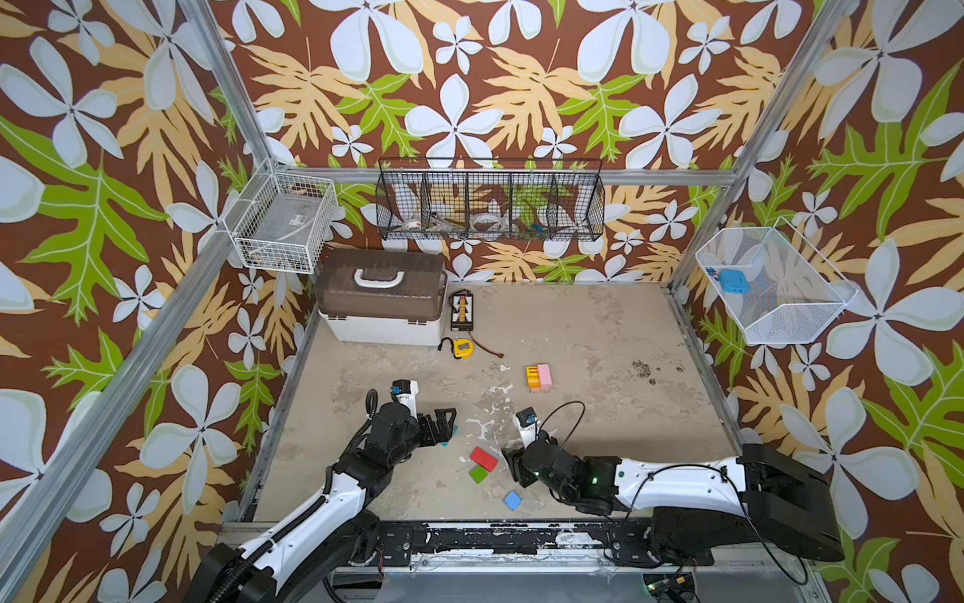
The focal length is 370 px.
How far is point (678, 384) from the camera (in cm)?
99.8
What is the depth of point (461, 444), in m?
0.894
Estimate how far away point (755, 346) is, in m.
0.899
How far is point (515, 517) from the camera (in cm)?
79.8
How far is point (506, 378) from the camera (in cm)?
101.0
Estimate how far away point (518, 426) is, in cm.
73.4
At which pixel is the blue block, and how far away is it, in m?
(513, 501), 0.808 m
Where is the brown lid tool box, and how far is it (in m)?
(382, 307), 0.966 m
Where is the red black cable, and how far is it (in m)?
(499, 354), 1.051 m
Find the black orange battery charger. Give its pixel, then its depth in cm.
(461, 309), 114.2 cm
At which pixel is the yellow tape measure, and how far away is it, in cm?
(464, 348), 104.2 cm
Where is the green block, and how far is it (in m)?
(479, 474), 0.848 m
